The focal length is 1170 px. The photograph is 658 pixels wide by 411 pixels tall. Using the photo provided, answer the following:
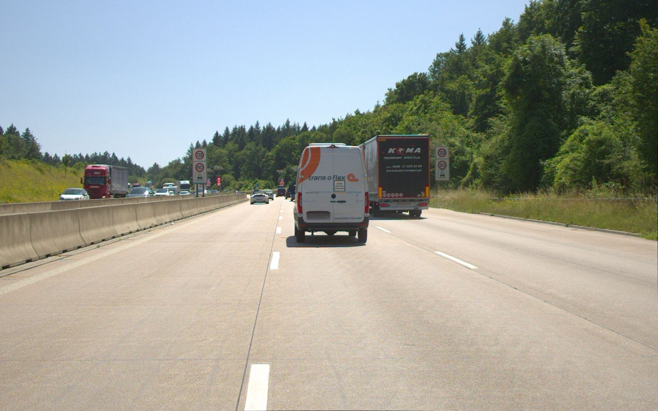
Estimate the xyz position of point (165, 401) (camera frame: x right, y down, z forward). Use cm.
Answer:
(-113, 140, 826)

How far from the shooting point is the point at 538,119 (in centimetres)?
7265

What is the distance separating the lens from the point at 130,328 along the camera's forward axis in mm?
12526

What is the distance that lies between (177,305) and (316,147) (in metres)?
15.0

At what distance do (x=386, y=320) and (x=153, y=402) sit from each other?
540cm

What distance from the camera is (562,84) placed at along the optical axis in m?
71.4

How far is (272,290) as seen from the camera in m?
17.0

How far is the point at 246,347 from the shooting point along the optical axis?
11.1 m

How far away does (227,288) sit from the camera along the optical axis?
57.1 ft

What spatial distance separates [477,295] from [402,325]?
380 cm

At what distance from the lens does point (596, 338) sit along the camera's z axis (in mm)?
11770

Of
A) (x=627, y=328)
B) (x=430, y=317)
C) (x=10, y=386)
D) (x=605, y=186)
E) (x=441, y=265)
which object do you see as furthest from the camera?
(x=605, y=186)

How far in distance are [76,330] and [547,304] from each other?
6045mm

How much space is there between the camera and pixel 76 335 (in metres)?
11.9

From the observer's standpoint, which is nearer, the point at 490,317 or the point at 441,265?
the point at 490,317

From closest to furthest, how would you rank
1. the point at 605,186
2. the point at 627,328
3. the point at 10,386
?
the point at 10,386
the point at 627,328
the point at 605,186

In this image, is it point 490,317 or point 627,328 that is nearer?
point 627,328

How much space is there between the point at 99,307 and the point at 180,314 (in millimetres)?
1360

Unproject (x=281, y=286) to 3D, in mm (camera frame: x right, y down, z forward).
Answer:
(-690, 1273, 17688)

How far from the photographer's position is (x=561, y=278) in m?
19.1

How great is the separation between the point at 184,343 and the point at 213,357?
1.04m

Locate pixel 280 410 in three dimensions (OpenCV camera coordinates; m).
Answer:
(-0.32, 1.41, 7.94)

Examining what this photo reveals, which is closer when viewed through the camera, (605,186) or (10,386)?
(10,386)
